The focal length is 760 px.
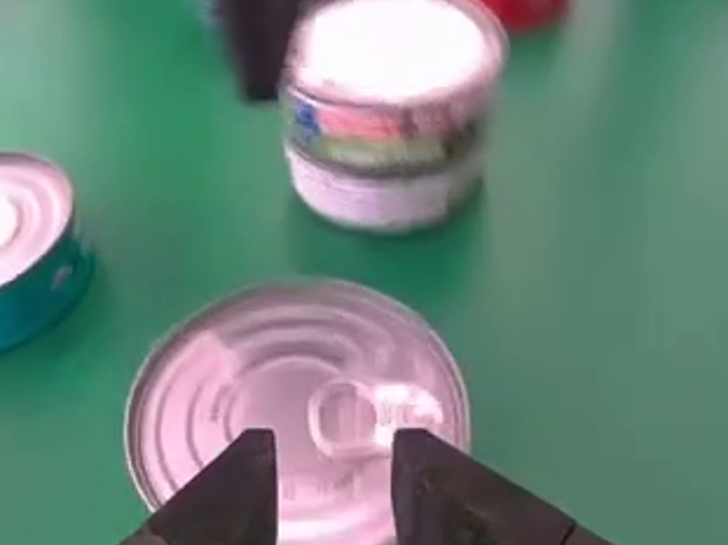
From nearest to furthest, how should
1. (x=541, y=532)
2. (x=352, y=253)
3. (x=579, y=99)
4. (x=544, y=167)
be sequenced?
(x=541, y=532), (x=352, y=253), (x=544, y=167), (x=579, y=99)

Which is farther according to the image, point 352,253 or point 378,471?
point 352,253

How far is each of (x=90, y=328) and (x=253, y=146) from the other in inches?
4.84

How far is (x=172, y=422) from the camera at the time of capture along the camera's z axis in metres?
0.19

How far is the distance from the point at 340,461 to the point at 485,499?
10.5 centimetres

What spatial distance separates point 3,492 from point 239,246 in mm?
134

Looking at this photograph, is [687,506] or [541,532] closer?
[541,532]

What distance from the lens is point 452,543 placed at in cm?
8.0

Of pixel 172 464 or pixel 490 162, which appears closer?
pixel 172 464

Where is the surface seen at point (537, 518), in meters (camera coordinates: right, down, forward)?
(0.017, 0.025, 0.077)

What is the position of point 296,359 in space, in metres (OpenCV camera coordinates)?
(-0.019, 0.023, 0.203)

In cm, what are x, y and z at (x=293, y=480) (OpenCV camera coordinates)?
(-1.7, 5.0, 17.8)

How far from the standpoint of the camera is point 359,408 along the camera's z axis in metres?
0.19

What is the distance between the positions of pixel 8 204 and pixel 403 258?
161mm

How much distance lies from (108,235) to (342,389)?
0.17 meters

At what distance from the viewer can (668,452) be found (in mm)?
253

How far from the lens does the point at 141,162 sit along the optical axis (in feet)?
1.16

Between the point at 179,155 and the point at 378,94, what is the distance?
0.12 metres

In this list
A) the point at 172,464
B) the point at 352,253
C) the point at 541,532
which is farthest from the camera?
the point at 352,253

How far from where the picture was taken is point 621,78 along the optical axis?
0.39 m

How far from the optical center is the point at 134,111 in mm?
382

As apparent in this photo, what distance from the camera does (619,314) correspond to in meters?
0.29

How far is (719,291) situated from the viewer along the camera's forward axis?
30.0cm
